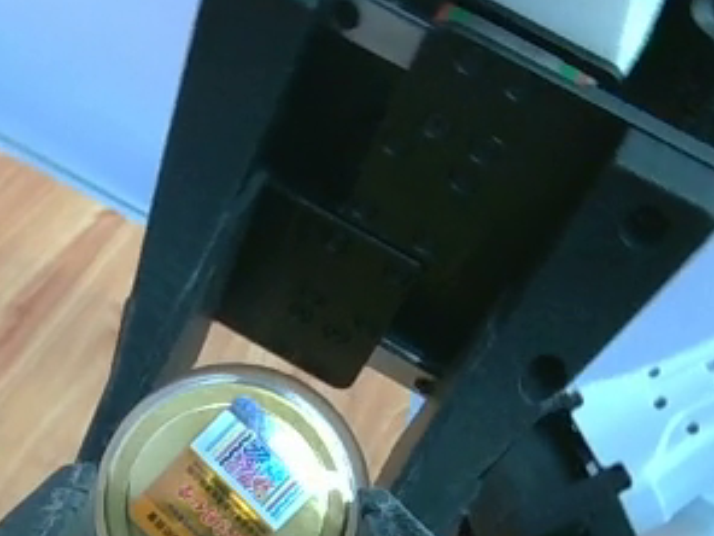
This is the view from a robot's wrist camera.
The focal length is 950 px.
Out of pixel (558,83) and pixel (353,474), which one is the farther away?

Pixel (558,83).

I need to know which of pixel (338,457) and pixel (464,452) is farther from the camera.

Pixel (464,452).

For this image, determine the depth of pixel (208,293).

0.191 meters.

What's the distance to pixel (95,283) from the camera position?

0.609 meters.

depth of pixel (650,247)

0.172 meters.

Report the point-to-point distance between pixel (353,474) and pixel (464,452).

0.047 meters.

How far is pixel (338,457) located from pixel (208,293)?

0.062 meters.

